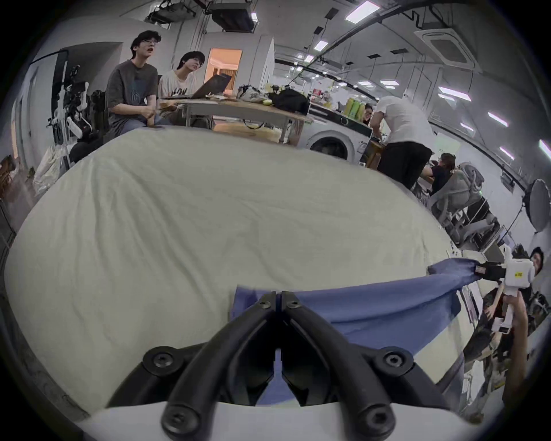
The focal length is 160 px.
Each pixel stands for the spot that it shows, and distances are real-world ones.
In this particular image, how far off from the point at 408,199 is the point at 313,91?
4.119ft

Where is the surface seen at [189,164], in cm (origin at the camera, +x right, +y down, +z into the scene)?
(-26.1, -17.3, 43.2)

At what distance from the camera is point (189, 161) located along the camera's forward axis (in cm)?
44.9

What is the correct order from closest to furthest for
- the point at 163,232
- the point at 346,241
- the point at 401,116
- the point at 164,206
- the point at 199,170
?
the point at 163,232 → the point at 164,206 → the point at 346,241 → the point at 199,170 → the point at 401,116

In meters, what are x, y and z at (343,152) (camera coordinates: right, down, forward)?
(0.578, -0.584, 1.247)

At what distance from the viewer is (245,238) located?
288 mm

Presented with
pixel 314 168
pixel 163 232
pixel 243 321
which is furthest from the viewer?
pixel 314 168

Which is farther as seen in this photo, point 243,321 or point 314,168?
point 314,168

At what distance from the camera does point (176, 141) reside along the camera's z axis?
55.0 cm

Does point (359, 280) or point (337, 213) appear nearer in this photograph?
point (359, 280)

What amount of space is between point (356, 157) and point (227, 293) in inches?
57.39

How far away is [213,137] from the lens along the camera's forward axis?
682 millimetres

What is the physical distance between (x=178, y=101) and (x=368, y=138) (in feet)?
4.671

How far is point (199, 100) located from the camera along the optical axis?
0.711 metres

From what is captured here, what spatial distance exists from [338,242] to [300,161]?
1.492 ft

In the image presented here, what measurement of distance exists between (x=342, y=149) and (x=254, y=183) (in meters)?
1.126

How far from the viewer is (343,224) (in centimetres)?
39.9

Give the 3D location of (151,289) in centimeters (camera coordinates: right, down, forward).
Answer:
(-17.5, 9.6, 17.4)

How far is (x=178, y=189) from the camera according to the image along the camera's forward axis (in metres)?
0.335

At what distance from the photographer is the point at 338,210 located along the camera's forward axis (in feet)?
1.442

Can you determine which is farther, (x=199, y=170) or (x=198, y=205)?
(x=199, y=170)

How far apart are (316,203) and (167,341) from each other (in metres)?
0.436

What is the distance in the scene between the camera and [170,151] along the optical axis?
0.475m
